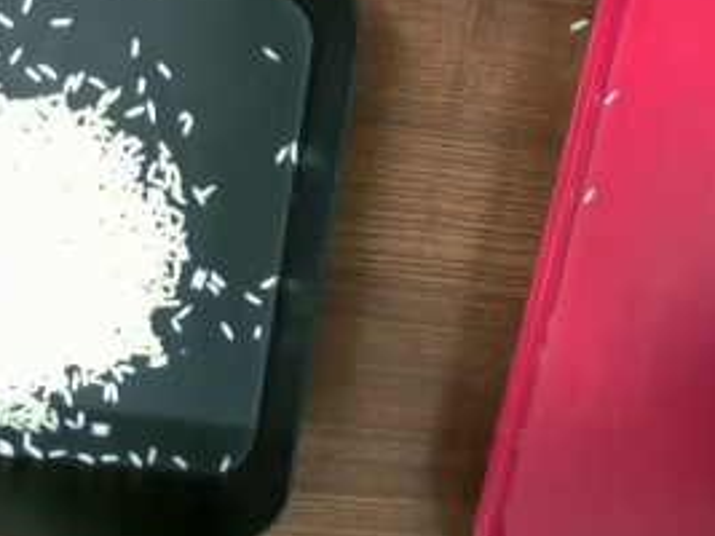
In the real scene, the spot at column 491, row 143 and the spot at column 87, row 167 are separated by 13.6 centimeters, point to point.
In the real scene, the spot at column 89, row 347 and the spot at column 95, row 234 are separated by 3.8 centimeters, point to point.
In the real scene, the spot at column 684, row 255 and the spot at column 649, row 97 are separated by 5.9 centimeters, point to point.
The camera depth at the spot at column 491, row 143 is 30.1 centimeters.
The spot at column 89, row 347 is at a depth of 29.1 centimeters.
In this image, the depth of the spot at column 87, row 167 is roughly 28.1 centimeters.
